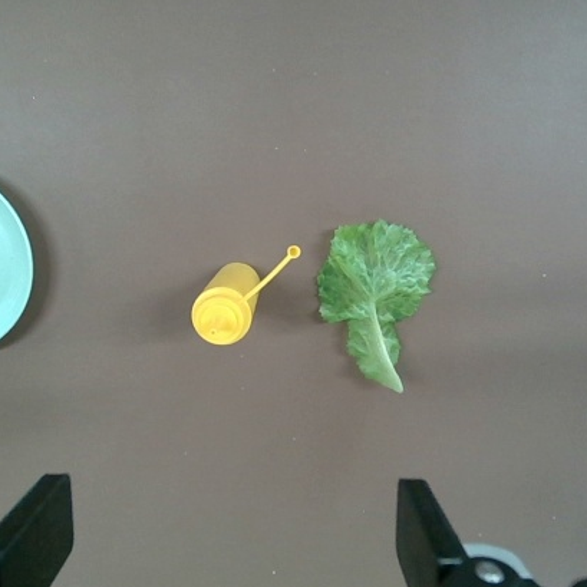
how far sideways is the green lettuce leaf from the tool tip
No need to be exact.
115 millimetres right
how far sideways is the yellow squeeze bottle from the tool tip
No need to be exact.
25 millimetres left
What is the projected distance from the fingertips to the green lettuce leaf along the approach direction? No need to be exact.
396 millimetres
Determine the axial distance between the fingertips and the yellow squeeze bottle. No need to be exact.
268 millimetres
